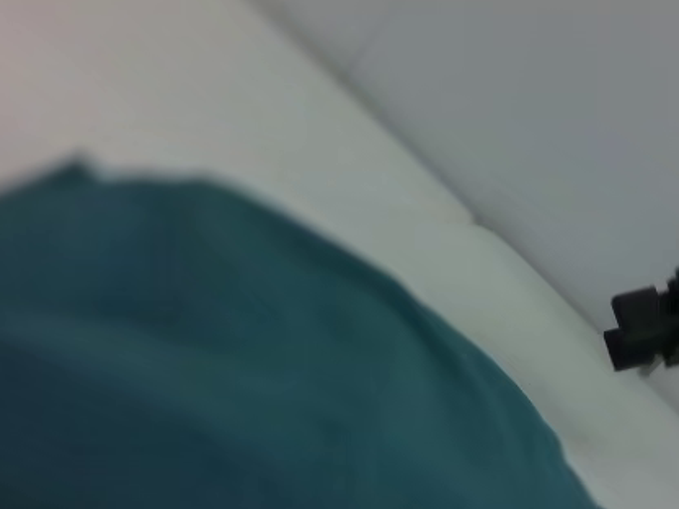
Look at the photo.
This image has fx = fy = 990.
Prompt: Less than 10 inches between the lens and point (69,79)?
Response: No

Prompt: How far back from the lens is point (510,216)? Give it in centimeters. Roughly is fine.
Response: About 81 centimeters.

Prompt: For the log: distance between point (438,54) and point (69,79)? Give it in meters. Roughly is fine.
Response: My estimate is 0.42 meters.

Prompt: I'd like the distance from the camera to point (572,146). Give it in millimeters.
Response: Maybe 775 millimeters.

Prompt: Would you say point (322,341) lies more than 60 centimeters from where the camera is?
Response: No

